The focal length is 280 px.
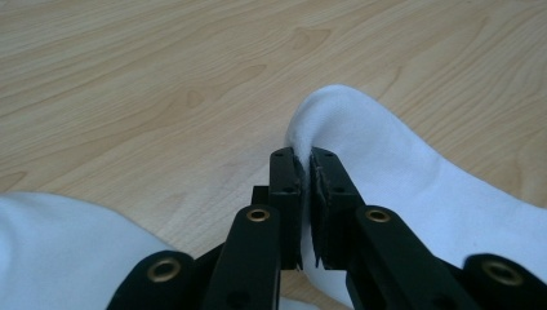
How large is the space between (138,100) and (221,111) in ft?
0.186

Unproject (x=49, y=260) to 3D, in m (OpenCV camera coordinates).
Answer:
(-0.104, 0.049, 0.129)

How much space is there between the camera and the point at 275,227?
0.217ft

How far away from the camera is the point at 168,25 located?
0.226 m

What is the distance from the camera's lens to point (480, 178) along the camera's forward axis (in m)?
0.170

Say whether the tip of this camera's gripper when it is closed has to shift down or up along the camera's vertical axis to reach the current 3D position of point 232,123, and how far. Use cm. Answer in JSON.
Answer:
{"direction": "up", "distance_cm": 2.8}

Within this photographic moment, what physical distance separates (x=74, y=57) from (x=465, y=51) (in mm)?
304

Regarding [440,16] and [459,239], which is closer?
[459,239]

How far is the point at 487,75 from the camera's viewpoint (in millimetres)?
213

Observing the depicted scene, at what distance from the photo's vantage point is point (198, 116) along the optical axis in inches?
7.24

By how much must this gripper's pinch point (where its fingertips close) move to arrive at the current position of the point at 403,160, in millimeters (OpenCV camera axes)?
(62, -4, 42)

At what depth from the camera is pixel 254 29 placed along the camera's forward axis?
227 millimetres

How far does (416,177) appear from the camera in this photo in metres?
0.148

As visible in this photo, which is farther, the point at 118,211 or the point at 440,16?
the point at 440,16

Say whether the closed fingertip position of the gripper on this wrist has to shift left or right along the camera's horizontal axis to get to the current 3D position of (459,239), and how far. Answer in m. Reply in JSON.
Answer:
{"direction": "right", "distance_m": 0.076}

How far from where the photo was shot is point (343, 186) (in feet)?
0.267

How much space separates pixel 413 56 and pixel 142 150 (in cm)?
21.1

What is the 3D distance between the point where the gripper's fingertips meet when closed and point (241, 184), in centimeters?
5.7

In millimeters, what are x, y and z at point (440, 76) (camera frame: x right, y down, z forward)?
(126, -59, 211)

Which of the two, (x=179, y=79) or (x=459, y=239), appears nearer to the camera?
(x=459, y=239)

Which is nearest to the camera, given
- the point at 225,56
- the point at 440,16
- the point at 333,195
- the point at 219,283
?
the point at 219,283

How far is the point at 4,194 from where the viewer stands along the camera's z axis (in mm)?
153

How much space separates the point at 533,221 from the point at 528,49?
17.0 centimetres

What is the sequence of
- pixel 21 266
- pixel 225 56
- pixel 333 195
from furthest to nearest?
pixel 225 56, pixel 21 266, pixel 333 195

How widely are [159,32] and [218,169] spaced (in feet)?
0.434

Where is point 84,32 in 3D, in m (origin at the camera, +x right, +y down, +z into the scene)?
(-0.148, -0.096, 0.217)

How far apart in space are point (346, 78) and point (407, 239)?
6.47 inches
